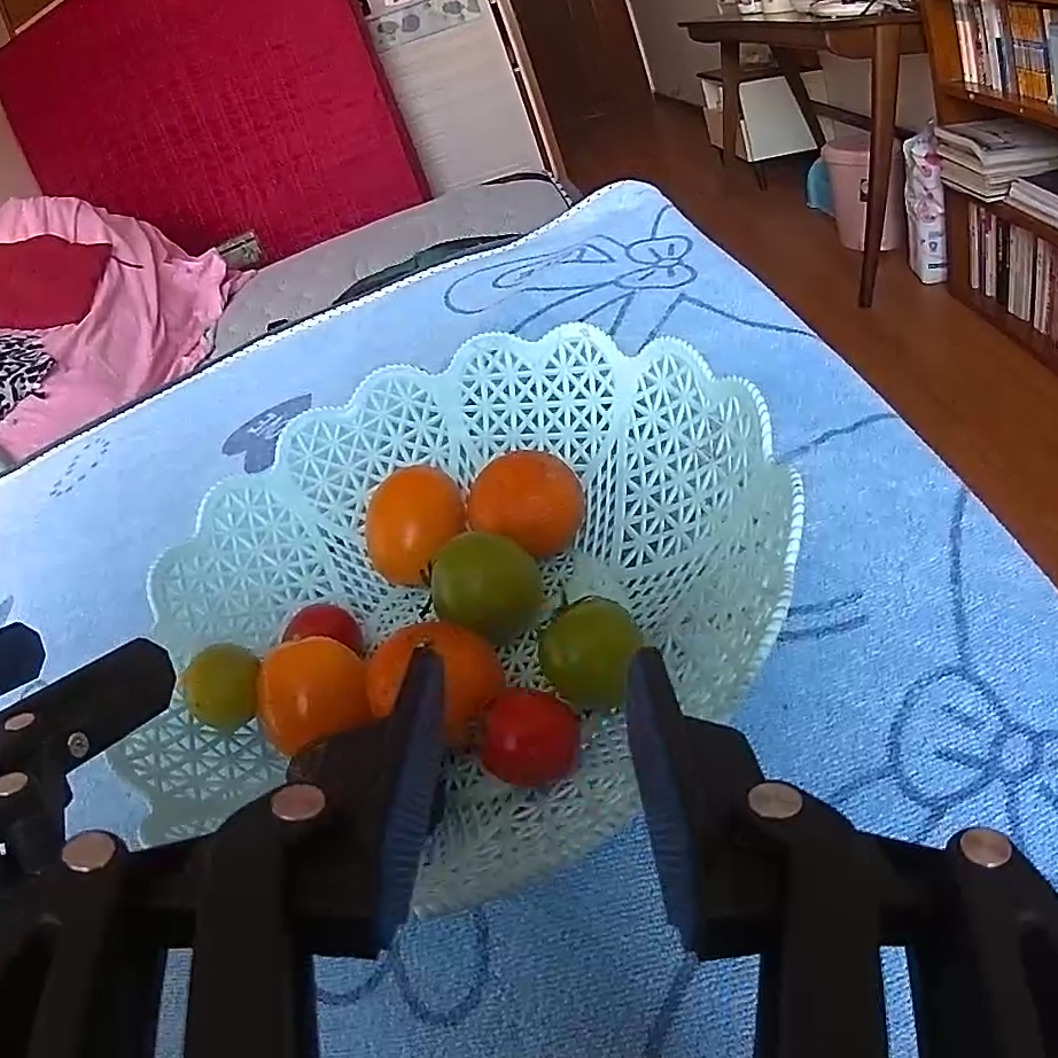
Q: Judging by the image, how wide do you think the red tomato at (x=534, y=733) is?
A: 2.4cm
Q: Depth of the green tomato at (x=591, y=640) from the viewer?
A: 18.3cm
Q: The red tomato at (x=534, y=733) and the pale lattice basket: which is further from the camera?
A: the pale lattice basket
